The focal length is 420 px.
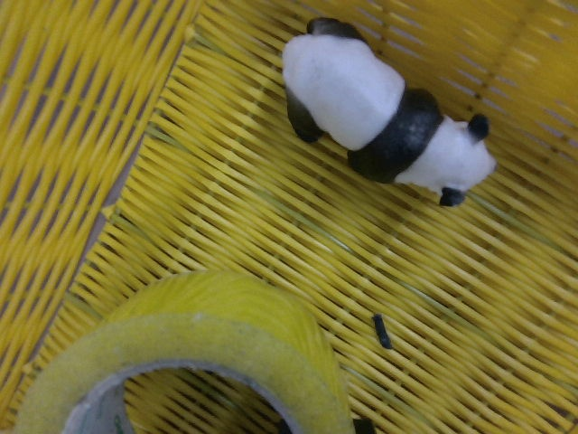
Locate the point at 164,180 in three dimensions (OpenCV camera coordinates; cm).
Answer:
(-5.5, -1.5, 18.3)

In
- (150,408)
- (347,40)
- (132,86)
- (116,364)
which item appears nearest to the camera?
(116,364)

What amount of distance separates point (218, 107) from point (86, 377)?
0.113m

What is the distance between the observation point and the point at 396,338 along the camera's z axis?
0.583 ft

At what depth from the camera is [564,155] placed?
0.524ft

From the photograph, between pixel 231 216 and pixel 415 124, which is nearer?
pixel 415 124

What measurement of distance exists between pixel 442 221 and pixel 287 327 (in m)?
0.086

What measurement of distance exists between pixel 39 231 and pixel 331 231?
0.120 m

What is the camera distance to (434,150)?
0.422ft

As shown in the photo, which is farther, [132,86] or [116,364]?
[132,86]

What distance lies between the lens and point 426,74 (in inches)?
6.41

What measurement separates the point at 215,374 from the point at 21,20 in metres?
0.156

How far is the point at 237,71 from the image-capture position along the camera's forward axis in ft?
0.572

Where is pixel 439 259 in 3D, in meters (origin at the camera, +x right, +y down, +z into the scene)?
(0.062, 0.018, 0.172)

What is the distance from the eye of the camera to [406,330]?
0.177m

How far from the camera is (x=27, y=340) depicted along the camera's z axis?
0.193 metres

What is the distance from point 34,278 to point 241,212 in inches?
3.70

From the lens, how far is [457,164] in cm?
13.2

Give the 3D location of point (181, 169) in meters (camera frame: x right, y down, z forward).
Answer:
(-0.047, -0.020, 0.182)

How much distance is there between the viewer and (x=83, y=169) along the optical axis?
0.170 meters

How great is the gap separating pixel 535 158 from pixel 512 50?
0.051m

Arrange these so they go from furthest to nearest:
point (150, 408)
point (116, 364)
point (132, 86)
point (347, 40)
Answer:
point (150, 408)
point (132, 86)
point (347, 40)
point (116, 364)

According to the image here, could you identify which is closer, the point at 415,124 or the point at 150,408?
the point at 415,124
